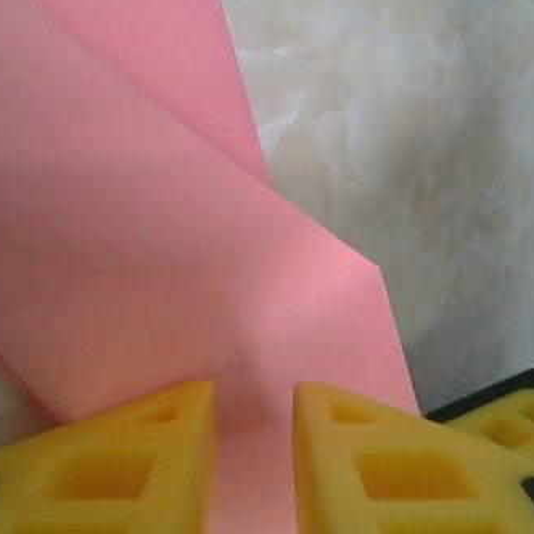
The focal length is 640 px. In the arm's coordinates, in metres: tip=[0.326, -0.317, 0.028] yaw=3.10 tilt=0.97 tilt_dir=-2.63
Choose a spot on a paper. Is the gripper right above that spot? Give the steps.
Paper: pixel (68, 208)
Going straight down, the gripper lands at: (236, 406)
Error right in the picture ≈ -0.027 m
Error up in the picture ≈ 0.031 m
Picture right, in the arm's axes = (cos(yaw), sin(yaw)) = (cos(3.10), sin(3.10)) = (-0.999, 0.042)
Picture up, in the arm's axes = (-sin(yaw), cos(yaw)) = (-0.042, -0.999)
Move = error right × picture right + error up × picture up = -0.027 × (-0.999, 0.042) + 0.031 × (-0.042, -0.999) = (0.026, -0.032) m
Target = tip + move = (0.326, -0.317) + (0.026, -0.032) = (0.352, -0.349) m
Length of the move = √(0.026² + (-0.032)²) = 0.041 m
Lined up (within 0.02 m)? 0.041 ≥ 0.02, so no
